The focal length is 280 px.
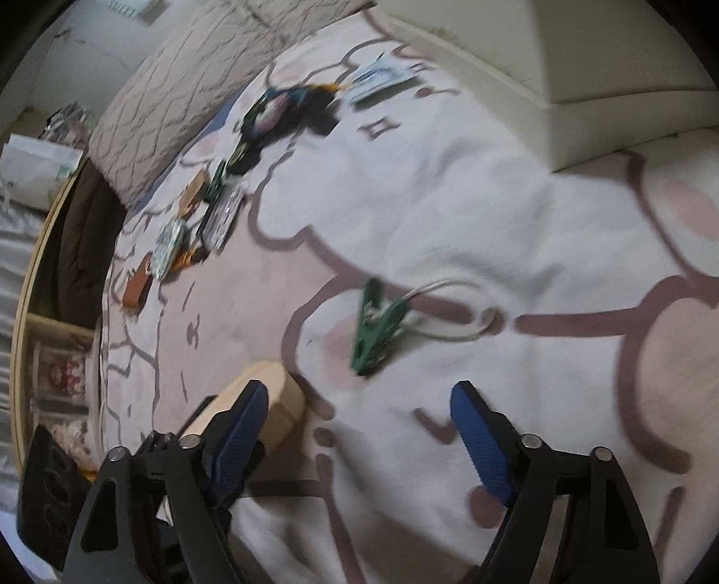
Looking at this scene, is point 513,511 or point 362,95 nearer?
point 513,511

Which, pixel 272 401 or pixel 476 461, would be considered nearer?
pixel 476 461

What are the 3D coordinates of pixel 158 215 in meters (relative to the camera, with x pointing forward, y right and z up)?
(0.448, -0.406, 0.163)

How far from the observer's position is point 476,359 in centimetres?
11.4

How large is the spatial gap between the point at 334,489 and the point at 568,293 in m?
0.154

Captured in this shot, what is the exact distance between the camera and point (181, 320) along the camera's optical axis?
0.272 metres

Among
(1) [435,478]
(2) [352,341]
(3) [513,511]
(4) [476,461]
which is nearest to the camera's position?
(3) [513,511]

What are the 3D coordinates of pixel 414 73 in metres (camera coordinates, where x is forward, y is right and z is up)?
(0.196, 0.049, 0.201)

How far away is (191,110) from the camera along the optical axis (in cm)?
49.0

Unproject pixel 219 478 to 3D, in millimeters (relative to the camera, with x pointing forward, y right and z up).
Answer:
(58, -39, -51)

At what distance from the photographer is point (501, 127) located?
144 mm

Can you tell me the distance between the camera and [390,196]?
0.169 m

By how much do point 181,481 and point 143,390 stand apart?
14.18 inches

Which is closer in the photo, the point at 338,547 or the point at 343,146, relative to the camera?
the point at 338,547

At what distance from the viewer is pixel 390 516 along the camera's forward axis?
0.348ft

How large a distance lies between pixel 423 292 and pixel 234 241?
0.194m

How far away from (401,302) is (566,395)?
3.46 inches

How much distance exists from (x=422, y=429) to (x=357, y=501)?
0.055 m

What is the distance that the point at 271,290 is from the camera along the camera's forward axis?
0.198m

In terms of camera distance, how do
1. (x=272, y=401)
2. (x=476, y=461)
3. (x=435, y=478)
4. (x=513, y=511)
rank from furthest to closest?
(x=272, y=401) > (x=435, y=478) > (x=476, y=461) > (x=513, y=511)

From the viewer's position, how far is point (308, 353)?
0.535ft

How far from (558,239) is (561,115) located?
0.062 meters

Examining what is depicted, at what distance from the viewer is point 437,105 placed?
0.559ft
